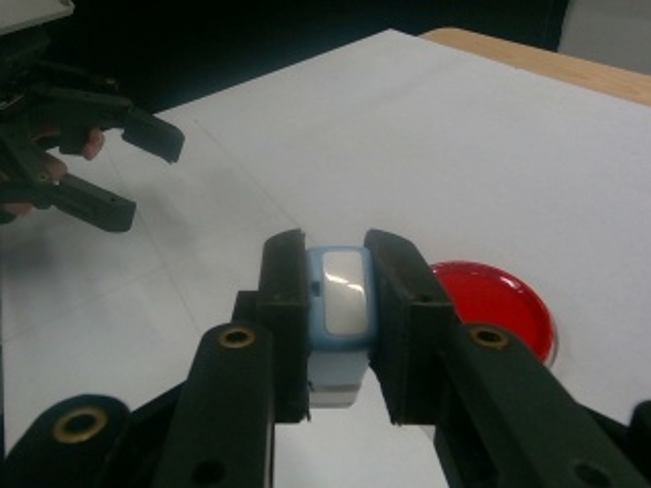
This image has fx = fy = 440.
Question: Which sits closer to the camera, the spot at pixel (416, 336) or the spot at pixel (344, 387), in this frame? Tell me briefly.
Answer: The spot at pixel (416, 336), by the look of it.

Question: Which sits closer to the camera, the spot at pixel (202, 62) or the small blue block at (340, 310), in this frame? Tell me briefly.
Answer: The small blue block at (340, 310), by the look of it.

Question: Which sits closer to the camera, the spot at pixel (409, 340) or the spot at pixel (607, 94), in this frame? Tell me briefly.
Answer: The spot at pixel (409, 340), by the look of it.

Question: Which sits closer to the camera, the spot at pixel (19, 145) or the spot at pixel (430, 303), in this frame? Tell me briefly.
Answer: The spot at pixel (430, 303), by the look of it.

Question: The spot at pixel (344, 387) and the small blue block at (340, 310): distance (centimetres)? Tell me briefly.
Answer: I get 2.1 centimetres.

